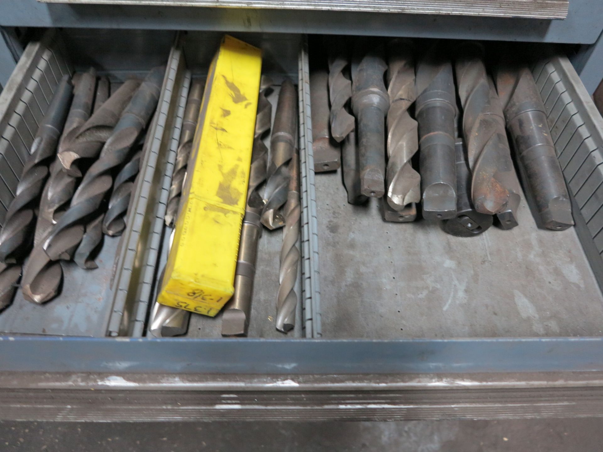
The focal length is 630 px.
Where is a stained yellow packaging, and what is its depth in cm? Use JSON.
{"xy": [215, 184], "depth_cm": 63.0}
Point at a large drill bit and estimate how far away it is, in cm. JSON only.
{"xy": [249, 226], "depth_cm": 64.8}
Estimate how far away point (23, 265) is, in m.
0.644
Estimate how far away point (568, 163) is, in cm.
68.0
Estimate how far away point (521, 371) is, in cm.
59.2
